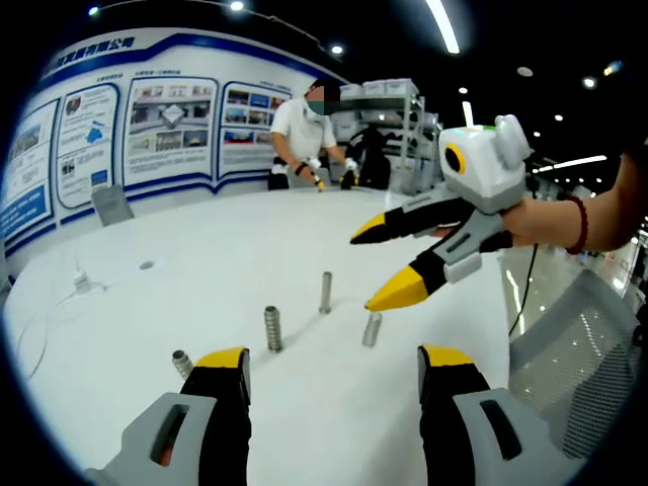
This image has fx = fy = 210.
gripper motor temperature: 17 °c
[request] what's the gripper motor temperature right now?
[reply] the gripper motor is at 17 °c.
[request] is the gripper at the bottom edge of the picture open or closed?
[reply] it's open, with a wide gap between its two yellow-tipped jaws.
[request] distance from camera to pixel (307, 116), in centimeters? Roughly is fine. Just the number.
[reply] 132
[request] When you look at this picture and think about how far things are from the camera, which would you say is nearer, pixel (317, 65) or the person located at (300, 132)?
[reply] person located at (300, 132)
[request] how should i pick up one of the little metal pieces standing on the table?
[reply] come in slowly with a jaw on either side and squeeze gently so it doesn't tip over or roll away.
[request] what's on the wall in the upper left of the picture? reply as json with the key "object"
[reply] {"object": "blue and white display panels with text and pictures"}
